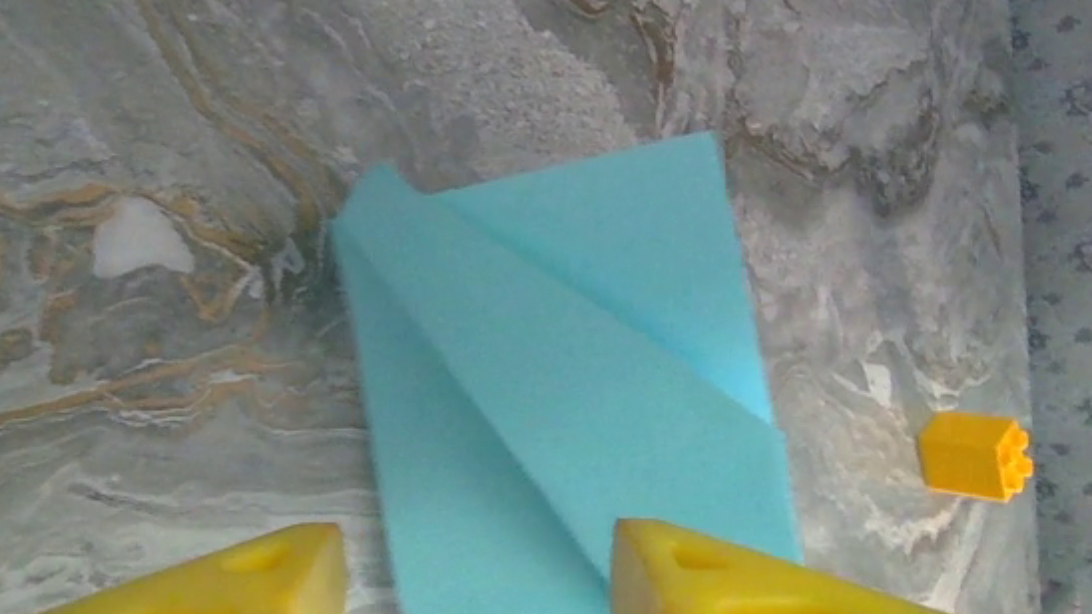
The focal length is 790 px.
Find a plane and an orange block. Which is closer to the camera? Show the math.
Plane: at (574, 387), depth ≈ 17.3 cm
Orange block: at (975, 455), depth ≈ 40.0 cm
Compare the depths: 17.3 < 40.0
Closer: plane
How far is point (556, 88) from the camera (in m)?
0.255
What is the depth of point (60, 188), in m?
0.163
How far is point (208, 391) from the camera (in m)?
0.182
